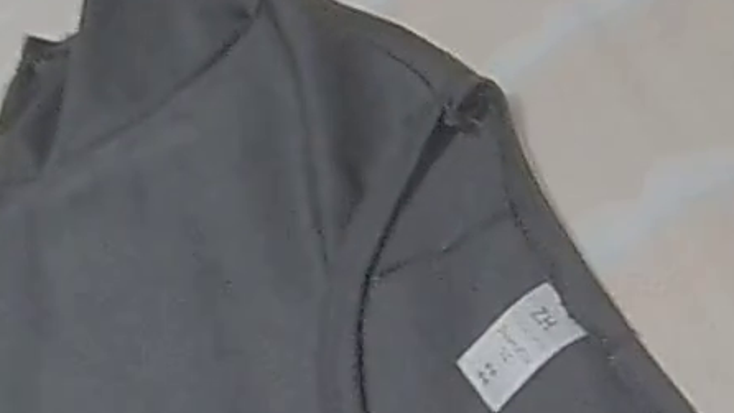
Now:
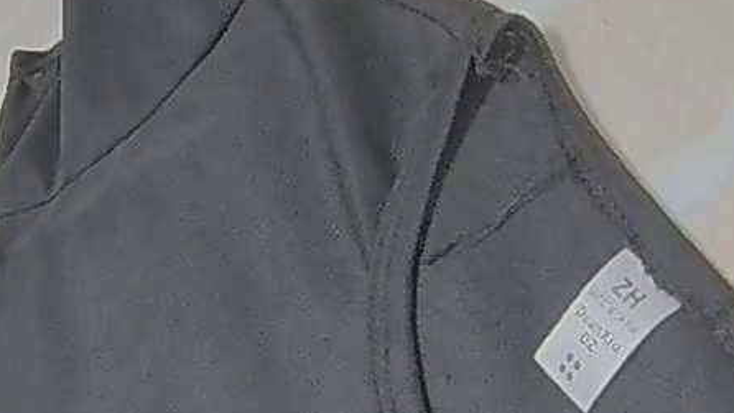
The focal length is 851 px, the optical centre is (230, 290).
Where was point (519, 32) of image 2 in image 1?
[487, 93]
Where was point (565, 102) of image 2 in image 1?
[515, 157]
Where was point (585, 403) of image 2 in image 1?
[495, 404]
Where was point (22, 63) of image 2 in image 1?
[32, 48]
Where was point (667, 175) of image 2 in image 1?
[589, 228]
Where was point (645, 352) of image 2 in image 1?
[551, 368]
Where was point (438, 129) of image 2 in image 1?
[405, 164]
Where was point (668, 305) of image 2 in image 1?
[575, 332]
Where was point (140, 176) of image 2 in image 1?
[133, 168]
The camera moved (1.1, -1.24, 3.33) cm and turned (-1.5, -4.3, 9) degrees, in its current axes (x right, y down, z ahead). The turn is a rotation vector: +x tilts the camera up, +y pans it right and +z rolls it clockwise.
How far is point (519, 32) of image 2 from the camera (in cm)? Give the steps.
Match in image 1: (487, 93)
Lens distortion: too large to triangulate
Depth ≈ 21.3 cm
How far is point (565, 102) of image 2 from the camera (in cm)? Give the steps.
Match in image 1: (515, 157)
Lens distortion: too large to triangulate
Depth ≈ 19.7 cm
